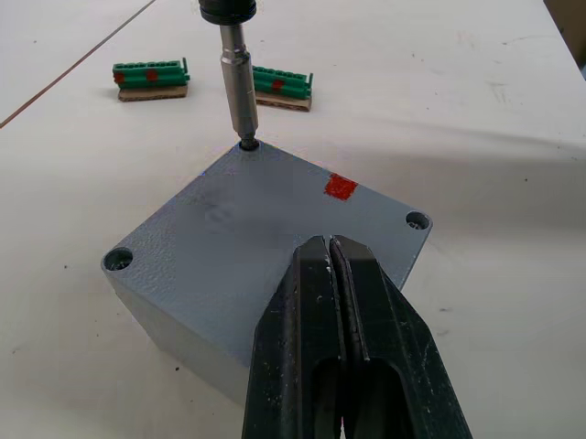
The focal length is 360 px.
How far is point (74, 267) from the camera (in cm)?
15.3
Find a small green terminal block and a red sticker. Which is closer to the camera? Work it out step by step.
Small green terminal block: at (271, 81), depth: about 23.5 cm
Red sticker: at (341, 187), depth: about 11.9 cm
Compare the depths: 11.9 < 23.5
Answer: red sticker
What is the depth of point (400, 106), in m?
0.25
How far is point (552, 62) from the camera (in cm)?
30.5
